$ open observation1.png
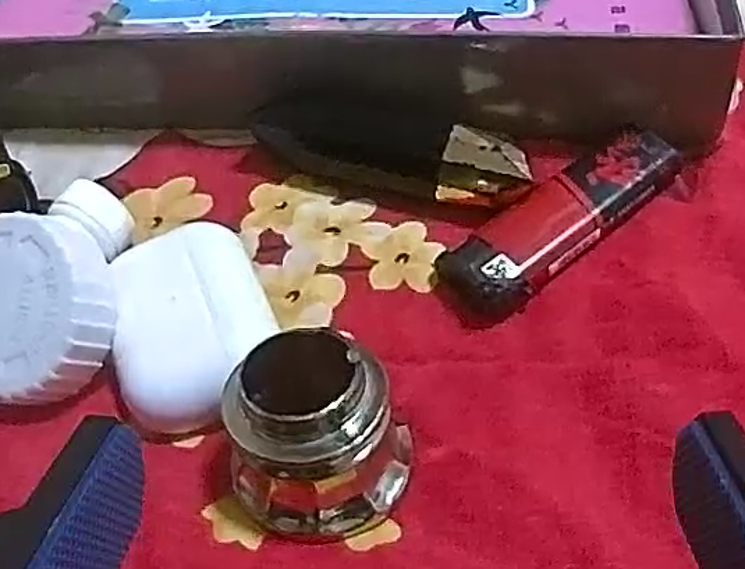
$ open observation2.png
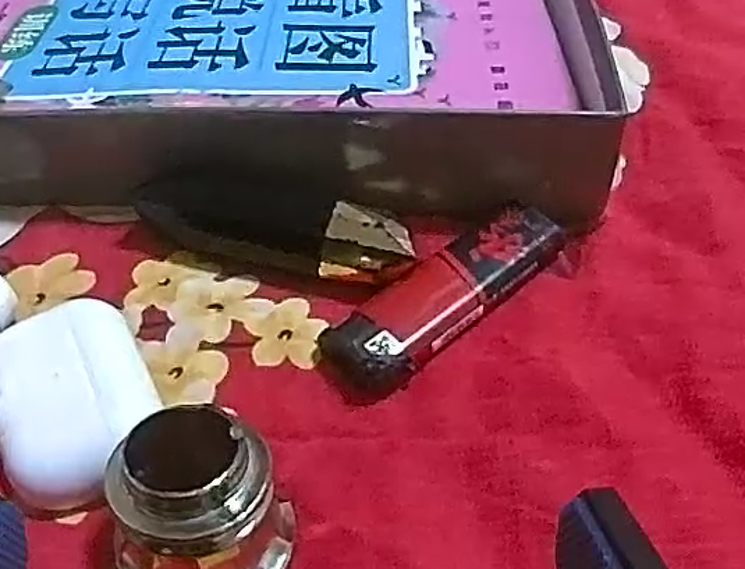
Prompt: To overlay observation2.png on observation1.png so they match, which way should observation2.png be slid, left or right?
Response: right

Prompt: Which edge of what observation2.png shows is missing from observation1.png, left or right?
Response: right

